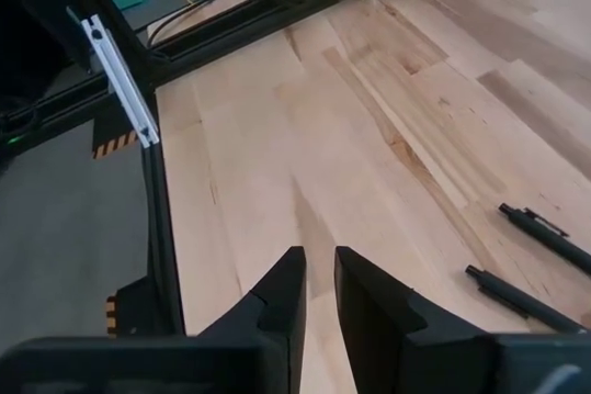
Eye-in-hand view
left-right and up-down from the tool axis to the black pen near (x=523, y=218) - 14.6 centimeters right and 4.1 centimeters down
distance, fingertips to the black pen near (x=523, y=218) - 19.4 centimeters
